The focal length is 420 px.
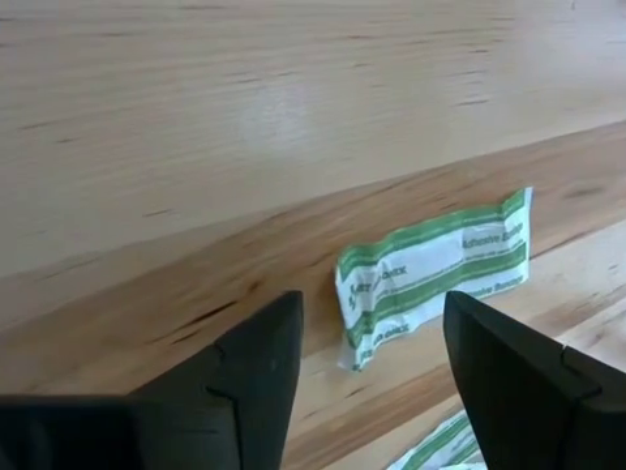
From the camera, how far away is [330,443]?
0.119 m

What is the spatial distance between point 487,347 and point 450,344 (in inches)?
0.71

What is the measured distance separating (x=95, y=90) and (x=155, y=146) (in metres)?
0.012

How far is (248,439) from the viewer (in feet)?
0.211

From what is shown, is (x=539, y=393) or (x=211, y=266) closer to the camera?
(x=539, y=393)

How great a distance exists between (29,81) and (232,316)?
0.176 ft

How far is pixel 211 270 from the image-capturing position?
0.082m

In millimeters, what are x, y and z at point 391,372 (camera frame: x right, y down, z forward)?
(23, 40, 121)

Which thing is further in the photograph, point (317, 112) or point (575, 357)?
point (317, 112)

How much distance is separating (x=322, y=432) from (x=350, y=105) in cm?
8.7

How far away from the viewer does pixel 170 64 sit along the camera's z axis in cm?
7.3

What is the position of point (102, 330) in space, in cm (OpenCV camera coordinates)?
(-3.6, 1.6, 7.4)

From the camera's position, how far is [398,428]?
130mm

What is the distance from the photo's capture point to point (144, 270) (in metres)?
0.074

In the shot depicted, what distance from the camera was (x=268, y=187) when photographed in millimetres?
87

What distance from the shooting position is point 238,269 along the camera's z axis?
8.8 cm
